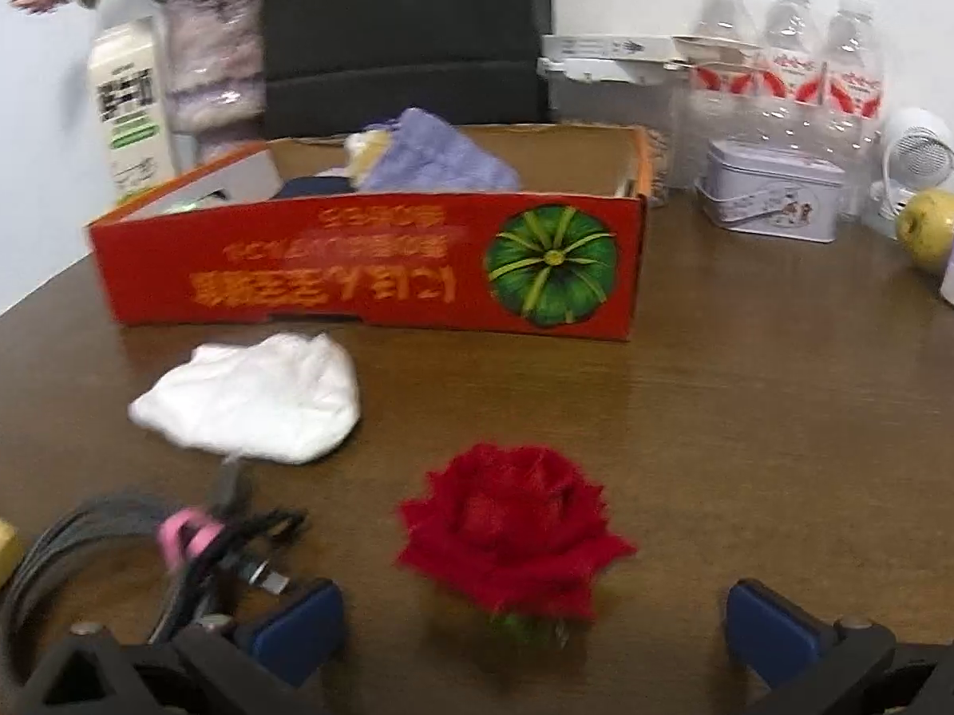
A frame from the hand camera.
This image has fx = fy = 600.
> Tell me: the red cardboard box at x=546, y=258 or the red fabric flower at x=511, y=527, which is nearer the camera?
The red fabric flower is nearer the lens.
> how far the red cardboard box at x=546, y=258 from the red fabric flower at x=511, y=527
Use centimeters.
That's roughly 15.1 cm.
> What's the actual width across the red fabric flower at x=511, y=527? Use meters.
0.050 m or so.
